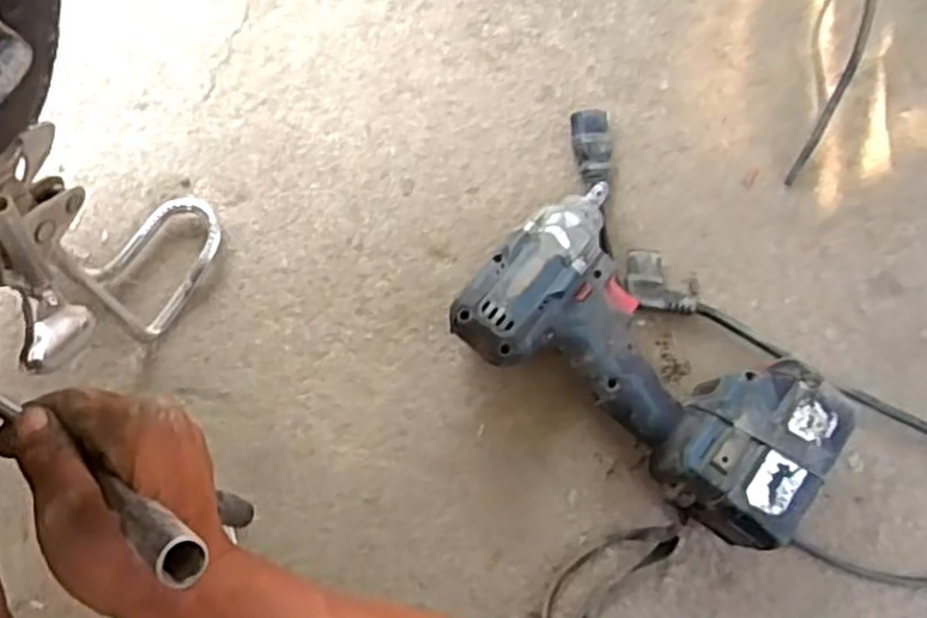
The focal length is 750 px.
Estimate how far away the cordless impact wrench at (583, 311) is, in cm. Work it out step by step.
Opposite edges: (508, 237), (810, 503)
Actual span parallel to the image plane ≈ 25.9 cm
Span in pixels = √((810 − 508)² + (503 − 237)²) = 402 px
Distance from the camera = focal length × actual span / span in pixels = 750 × 25.9 / 402 = 48.3 cm
